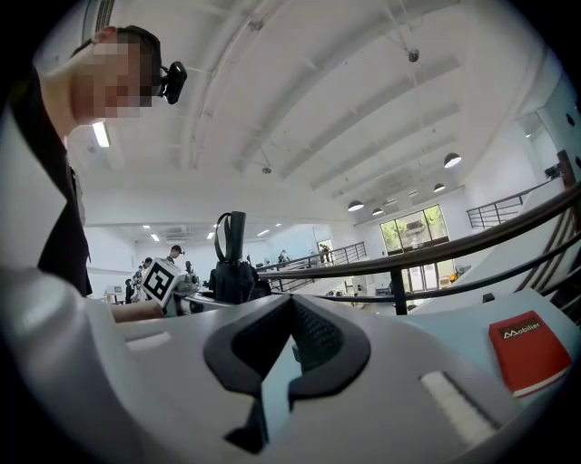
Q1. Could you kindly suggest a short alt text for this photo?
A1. A fisheye view from a gripper in a white, high-ceilinged room, with a person wearing a head-mounted device at the left and a railing behind.

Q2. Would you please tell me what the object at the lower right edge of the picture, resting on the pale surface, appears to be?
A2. It appears to be a red notebook or booklet with lettering on its cover.

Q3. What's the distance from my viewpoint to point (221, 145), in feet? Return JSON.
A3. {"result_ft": 8.1}

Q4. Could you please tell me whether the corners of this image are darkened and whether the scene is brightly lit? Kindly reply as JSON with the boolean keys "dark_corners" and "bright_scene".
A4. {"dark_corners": true, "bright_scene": true}

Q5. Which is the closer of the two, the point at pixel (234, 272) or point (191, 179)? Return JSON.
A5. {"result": "point at pixel (234, 272)"}

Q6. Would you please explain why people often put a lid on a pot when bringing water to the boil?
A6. A lid keeps heat and steam in, so the water boils sooner and uses less energy.

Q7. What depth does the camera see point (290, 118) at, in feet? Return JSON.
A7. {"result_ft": 7.8}

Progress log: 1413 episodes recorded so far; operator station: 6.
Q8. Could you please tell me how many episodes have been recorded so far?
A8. 1413 episodes

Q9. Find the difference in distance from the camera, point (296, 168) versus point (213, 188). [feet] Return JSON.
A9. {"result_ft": 1.9}

